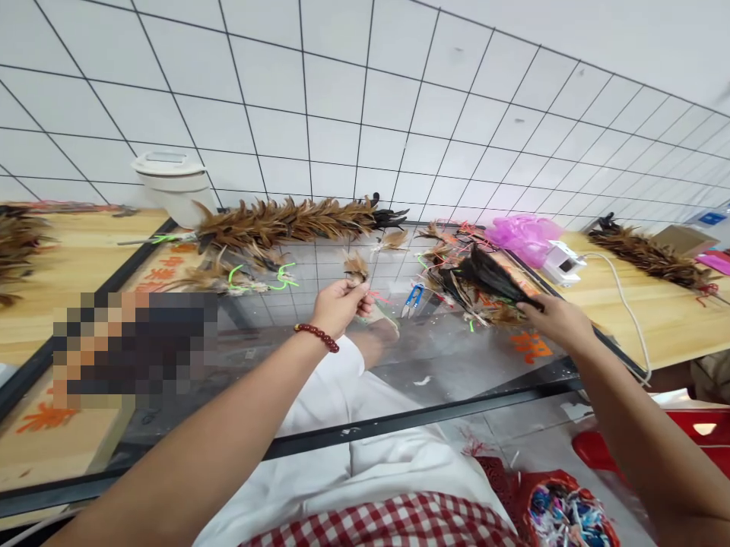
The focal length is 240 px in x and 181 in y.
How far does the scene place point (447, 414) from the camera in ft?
0.91

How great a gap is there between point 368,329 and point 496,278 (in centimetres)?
53.1

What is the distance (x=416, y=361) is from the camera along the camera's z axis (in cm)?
112.6

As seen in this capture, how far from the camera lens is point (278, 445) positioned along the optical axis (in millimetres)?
244

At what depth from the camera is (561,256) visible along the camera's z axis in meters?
0.54

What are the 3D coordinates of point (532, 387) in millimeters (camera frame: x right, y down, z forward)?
(240, 218, 310)

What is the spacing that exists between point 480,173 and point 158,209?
748 millimetres

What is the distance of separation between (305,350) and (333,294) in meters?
0.10

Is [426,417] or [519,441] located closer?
[426,417]

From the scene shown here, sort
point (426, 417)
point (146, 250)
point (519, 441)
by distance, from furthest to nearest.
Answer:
1. point (519, 441)
2. point (146, 250)
3. point (426, 417)

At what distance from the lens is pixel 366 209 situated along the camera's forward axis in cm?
58.4

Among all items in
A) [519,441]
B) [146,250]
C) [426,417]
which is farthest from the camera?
[519,441]

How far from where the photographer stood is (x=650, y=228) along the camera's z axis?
0.91m

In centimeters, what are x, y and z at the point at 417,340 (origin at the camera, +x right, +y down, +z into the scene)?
(27.0, 45.6, 119.7)

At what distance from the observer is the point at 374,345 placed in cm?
82.4

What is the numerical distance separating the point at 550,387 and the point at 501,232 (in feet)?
1.62

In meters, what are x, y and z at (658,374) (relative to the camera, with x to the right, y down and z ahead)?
(1.097, 0.507, 0.740)

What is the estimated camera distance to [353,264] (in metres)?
0.37

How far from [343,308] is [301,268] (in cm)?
57.5

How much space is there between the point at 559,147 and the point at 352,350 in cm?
80.6

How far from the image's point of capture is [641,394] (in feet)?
0.73

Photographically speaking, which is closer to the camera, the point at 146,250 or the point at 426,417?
the point at 426,417
